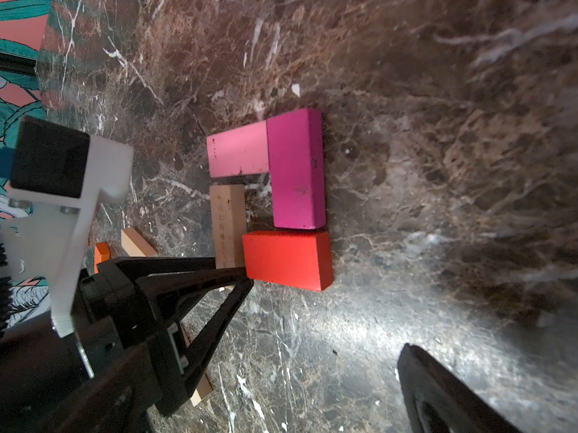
| the red block @ [288, 257] width (inches) | 1.2 |
| distance between the red block @ [288, 257] and the plain tan wooden block @ [135, 245] (inches) | 9.5 |
| width (the magenta block @ [293, 128]) (inches) | 1.2 |
| the magenta block @ [293, 128] vs the plain tan wooden block @ [135, 245] closest | magenta block |
| the red block @ [288, 257] depth (inches) | 6.0 |
